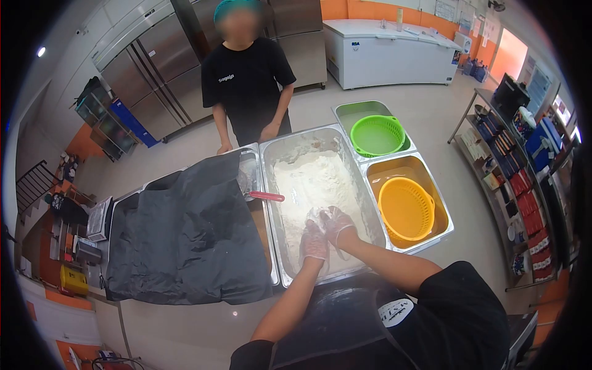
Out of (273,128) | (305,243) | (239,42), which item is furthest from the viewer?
(273,128)

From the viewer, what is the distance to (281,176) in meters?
0.799

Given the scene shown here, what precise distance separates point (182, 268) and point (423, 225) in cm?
85.0

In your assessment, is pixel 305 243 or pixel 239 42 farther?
pixel 239 42

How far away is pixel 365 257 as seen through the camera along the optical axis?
405 millimetres

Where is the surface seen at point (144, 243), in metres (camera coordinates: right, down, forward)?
(-0.664, 0.227, 0.614)

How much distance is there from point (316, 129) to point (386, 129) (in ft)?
1.100

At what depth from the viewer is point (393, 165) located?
75.4 centimetres

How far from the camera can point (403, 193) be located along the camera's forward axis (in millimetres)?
598

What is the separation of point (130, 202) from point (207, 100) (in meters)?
0.701

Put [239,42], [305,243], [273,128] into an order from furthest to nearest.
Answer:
1. [273,128]
2. [239,42]
3. [305,243]

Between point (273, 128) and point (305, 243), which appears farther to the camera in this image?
point (273, 128)

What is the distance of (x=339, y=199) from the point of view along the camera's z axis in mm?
694

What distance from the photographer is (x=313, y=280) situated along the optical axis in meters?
0.427

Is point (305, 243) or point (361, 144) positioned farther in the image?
point (361, 144)

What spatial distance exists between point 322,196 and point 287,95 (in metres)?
0.600

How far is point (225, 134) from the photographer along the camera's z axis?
91.9cm

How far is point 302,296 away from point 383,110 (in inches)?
31.51

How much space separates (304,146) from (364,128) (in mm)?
289

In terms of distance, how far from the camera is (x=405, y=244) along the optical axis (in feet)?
1.812

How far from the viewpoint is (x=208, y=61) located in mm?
660

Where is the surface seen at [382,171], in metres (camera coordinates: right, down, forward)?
(0.389, -0.090, 0.791)

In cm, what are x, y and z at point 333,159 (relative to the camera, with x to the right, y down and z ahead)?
(15.6, -13.0, 76.8)
